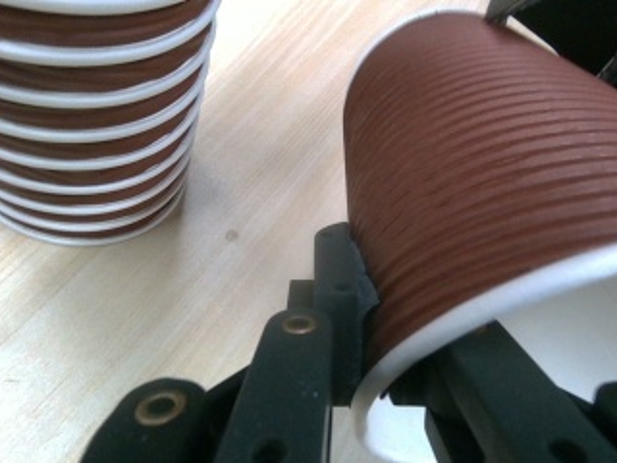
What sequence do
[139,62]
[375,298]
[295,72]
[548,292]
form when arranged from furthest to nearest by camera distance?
1. [295,72]
2. [139,62]
3. [375,298]
4. [548,292]

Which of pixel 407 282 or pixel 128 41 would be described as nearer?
pixel 407 282

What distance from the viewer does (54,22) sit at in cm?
8.9

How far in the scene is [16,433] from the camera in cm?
14.4

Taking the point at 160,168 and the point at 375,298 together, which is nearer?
the point at 375,298

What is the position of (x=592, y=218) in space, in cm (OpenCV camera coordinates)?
(4.4, -0.2, 6.3)

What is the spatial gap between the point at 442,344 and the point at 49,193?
5.39 inches

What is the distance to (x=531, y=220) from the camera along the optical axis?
0.067 metres

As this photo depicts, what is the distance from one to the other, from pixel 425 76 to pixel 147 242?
0.138m

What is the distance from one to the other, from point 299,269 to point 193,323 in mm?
58

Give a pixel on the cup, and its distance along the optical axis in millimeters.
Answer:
[536,174], 72 millimeters

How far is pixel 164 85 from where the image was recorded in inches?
4.70

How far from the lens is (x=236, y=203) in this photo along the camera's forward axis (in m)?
0.213

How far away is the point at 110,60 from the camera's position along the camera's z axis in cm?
10.0

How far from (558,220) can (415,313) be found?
28mm

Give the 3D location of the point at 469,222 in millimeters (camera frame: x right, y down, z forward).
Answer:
(29, -2, 73)

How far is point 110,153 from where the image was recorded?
0.132m

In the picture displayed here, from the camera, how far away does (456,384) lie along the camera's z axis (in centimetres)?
6.5
